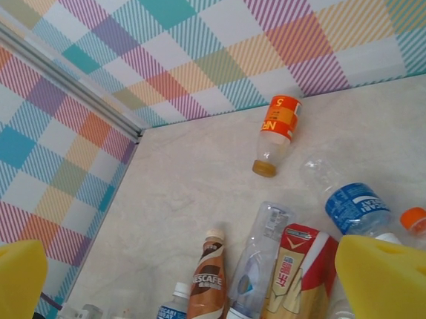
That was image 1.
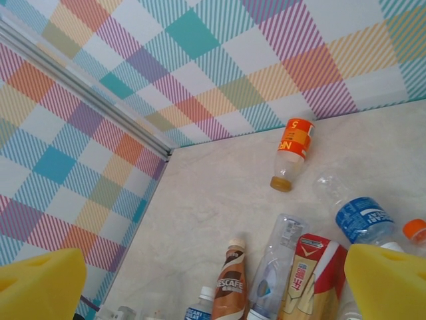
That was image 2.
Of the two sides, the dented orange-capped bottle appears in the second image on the right.
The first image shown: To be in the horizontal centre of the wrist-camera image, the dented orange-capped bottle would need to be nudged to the left.
